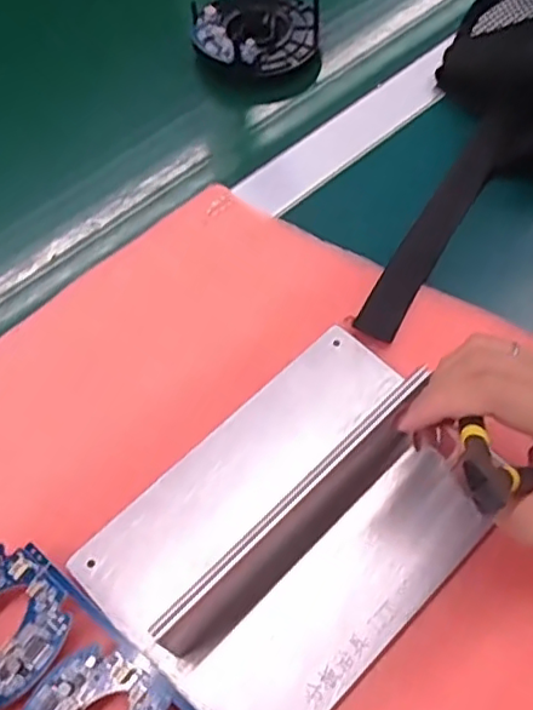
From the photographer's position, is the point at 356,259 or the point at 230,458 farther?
the point at 356,259

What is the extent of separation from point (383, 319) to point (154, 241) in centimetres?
16.1

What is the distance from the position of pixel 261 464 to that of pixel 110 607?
10.4 centimetres

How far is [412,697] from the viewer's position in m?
0.332

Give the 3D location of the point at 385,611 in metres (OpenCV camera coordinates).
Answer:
(0.058, 0.125, 0.334)

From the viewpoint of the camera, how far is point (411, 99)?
0.550 meters

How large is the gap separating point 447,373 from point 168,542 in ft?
0.550

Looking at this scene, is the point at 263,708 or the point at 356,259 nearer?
the point at 263,708

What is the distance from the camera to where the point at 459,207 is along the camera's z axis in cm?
48.9

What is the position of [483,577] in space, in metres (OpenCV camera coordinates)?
(0.111, 0.114, 0.348)

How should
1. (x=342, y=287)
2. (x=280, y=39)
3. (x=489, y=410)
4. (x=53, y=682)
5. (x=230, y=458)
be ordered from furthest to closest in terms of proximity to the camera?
(x=280, y=39) > (x=342, y=287) > (x=230, y=458) > (x=53, y=682) > (x=489, y=410)

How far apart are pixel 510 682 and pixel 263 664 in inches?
4.78

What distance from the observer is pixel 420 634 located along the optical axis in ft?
1.122

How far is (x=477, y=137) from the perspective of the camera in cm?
48.7

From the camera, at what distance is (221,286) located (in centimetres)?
45.1

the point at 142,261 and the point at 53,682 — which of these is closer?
the point at 53,682

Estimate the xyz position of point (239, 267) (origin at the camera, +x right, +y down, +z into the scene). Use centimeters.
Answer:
(-1.8, -5.8, 45.5)

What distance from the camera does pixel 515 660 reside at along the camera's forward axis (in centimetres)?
33.6

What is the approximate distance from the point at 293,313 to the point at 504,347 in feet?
0.538

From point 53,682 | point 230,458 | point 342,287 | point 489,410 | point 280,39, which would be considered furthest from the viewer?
point 280,39

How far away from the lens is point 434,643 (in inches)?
13.41

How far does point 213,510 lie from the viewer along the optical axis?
0.363 metres

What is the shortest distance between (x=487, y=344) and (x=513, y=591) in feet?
0.440
